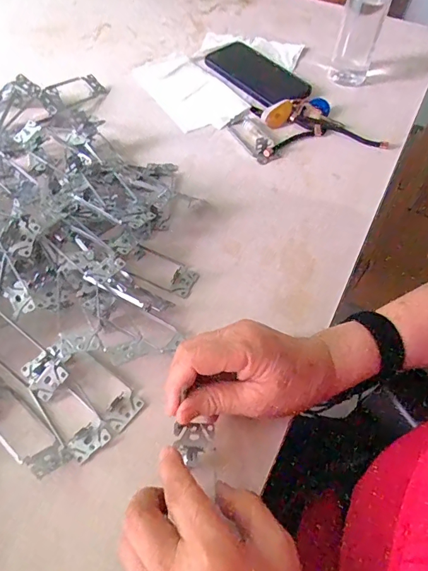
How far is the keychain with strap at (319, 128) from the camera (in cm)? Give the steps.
Edge pixels: (259, 152), (388, 142)
Physical size across the view ~ 17.3 cm
Size in pixels = sqrt((388 - 259)**2 + (152 - 142)**2) = 129 px
Focal length ~ 410 px
Depth = focal length * physical size / size in pixels = 410 * 17.3 / 129 = 55.0 cm
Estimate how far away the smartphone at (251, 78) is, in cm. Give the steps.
Edge pixels: (216, 49), (297, 99)
Physical size across the view ~ 14.3 cm
Size in pixels = sqrt((297 - 216)**2 + (99 - 49)**2) = 95 px
Depth = focal length * physical size / size in pixels = 410 * 14.3 / 95 = 61.7 cm
